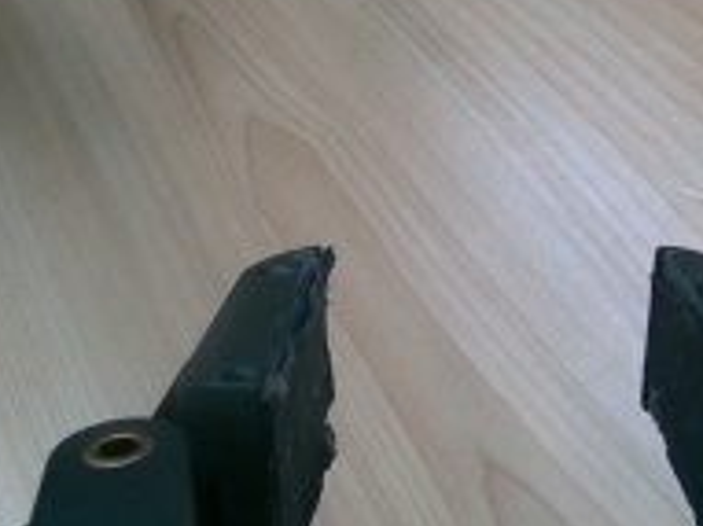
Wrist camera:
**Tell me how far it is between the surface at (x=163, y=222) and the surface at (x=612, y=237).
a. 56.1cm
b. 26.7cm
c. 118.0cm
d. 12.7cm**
d.

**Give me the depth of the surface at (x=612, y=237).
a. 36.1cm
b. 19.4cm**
b.

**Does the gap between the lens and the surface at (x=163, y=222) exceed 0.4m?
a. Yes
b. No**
b.

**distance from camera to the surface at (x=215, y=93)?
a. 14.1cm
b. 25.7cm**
b.

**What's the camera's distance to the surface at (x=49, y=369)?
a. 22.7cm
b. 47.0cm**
a.

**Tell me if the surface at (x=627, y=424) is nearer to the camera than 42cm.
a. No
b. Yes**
b.

